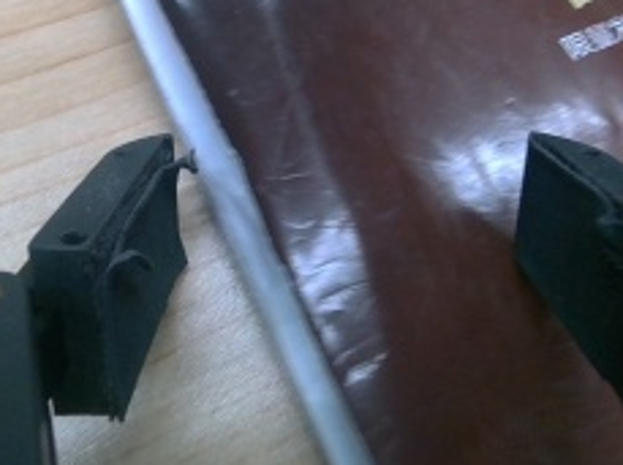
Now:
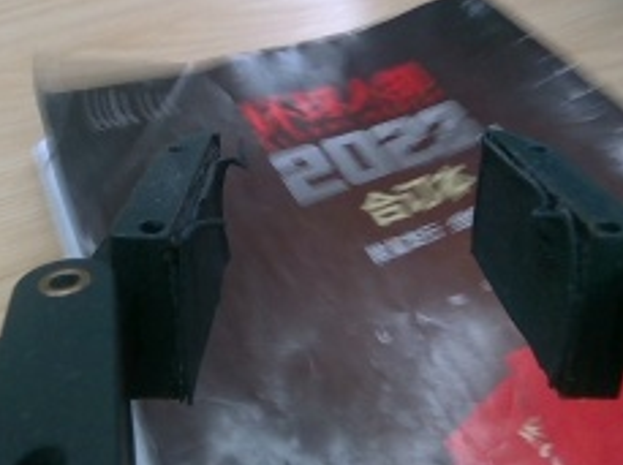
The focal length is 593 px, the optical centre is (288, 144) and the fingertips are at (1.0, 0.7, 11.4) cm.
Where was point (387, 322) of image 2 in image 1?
[591, 137]
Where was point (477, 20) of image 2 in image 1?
out of view
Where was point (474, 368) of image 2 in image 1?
out of view
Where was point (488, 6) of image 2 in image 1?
out of view
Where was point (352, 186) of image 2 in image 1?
out of view
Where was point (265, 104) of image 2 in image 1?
out of view
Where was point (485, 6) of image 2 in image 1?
out of view
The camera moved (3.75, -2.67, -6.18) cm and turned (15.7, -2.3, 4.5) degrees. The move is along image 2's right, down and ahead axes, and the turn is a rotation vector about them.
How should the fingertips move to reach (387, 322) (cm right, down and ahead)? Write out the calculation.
Same point in image 1: (591, 137)
Lens distortion: small
With the camera's turn undone = (591, 137) rotated by (-15.7, 2.3, -4.5) degrees = (636, 278)
Disparity in x = 636 - 387 = 249 px
Pixels from centre = 636 - 288 = 348 px
Depth = (focal length · move right - pixels from centre · move ahead) / disparity = (593 · 3.75 - 348 · (-6.18)) / 249 = (2223.75 - (-2150.64)) / 249 = 4374.39 / 249 = 17.6 cm
Right of the camera = (x - centre x) · depth / focal length = (387 - 288) · 17.6 / 593 = 2.9 cm
Down from the camera = (y - centre y) · depth / focal length = (322 - 144) · 17.6 / 593 = 5.3 cm
Offset = (right, down, depth) - fingertips = (2.9, 5.3, 17.6) - (1.0, 0.7, 11.4) = (1.9, 4.6, 6.2) cm
If I closed now, would that point be between the fingertips? no
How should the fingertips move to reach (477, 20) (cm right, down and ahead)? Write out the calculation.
Same point in image 1: out of view, so can't triangulate
Depth ≈ 27.1 cm
Right of the camera = (x - centre x) · depth / focal length = (477 - 288) · 27.1 / 593 = 8.6 cm
Down from the camera = (y - centre y) · depth / focal length = (20 - 144) · 27.1 / 593 = -5.7 cm
Offset = (right, down, depth) - fingertips = (8.6, -5.7, 27.1) - (1.0, 0.7, 11.4) = (7.6, -6.4, 15.7) cm
If I closed now, would that point be between the fingertips? no
